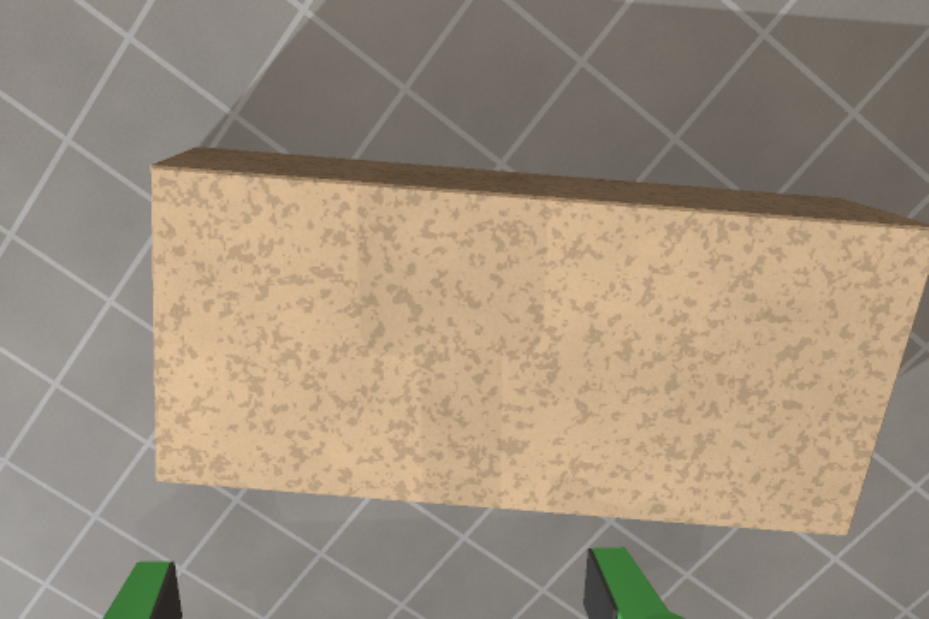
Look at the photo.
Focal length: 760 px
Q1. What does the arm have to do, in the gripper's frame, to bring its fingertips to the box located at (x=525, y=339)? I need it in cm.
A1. 3.8 right; 2.0 up; 6.8 forward

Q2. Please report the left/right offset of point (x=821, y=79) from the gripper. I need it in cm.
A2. 12.9 right

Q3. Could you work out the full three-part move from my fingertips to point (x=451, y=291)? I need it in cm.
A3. 1.9 right; 3.3 up; 6.9 forward

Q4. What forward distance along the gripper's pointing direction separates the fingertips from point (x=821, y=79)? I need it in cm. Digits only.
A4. 11.4

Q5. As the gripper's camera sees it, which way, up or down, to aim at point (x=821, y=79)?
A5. up

